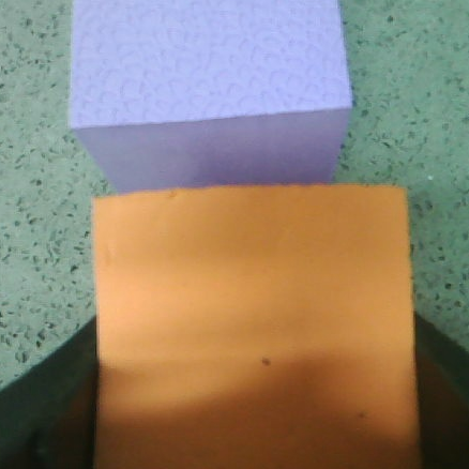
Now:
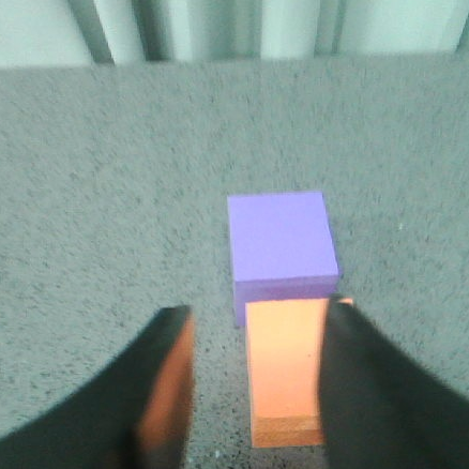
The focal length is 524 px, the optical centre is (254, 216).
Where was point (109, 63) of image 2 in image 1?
out of view
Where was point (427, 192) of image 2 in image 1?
out of view
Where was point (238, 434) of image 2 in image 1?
hidden
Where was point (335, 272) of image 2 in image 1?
[344, 103]
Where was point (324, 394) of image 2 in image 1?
on the gripper
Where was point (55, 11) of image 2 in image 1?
out of view
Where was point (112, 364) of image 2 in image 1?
on the gripper
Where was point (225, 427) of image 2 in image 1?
hidden
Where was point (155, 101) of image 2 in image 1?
out of view
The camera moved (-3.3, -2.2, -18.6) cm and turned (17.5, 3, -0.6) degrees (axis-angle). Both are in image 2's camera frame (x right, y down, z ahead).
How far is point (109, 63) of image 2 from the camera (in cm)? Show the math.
Match in image 1: out of view, so can't triangulate
Estimated depth ≈ 51.1 cm
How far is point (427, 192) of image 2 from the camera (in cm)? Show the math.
Match in image 1: out of view, so can't triangulate
Estimated depth ≈ 41.3 cm
